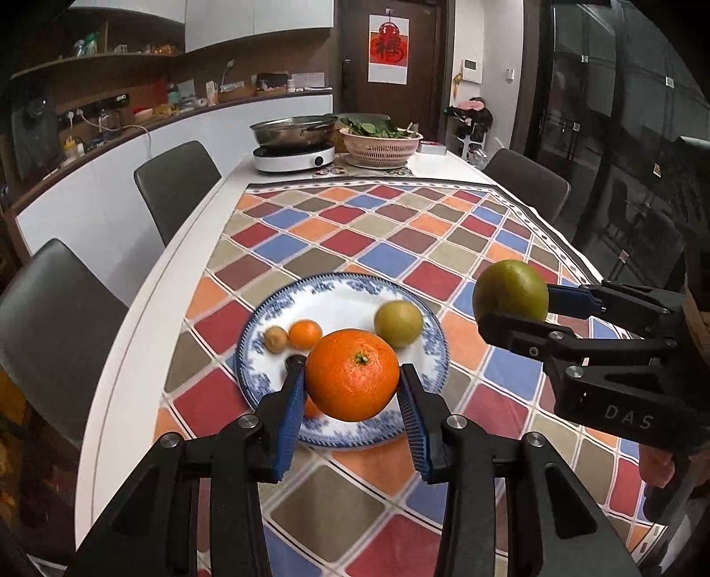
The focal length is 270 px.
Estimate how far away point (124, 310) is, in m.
0.568
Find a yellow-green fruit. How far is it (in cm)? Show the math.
Location: (397, 322)
Edge pixels: (381, 306), (417, 338)
Size in pixels = √((417 - 381)² + (338 - 306)²) = 48 px
Actual size ≈ 4.8 cm
Distance = focal length · actual size / size in pixels = 270 · 4.8 / 48 = 27.0 cm
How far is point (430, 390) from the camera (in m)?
0.234
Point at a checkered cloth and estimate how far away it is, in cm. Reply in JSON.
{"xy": [399, 231], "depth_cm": 46.1}
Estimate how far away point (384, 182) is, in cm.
63.9
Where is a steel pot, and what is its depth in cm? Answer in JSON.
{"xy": [292, 142], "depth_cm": 63.8}
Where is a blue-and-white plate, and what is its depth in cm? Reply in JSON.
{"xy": [336, 294], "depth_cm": 33.1}
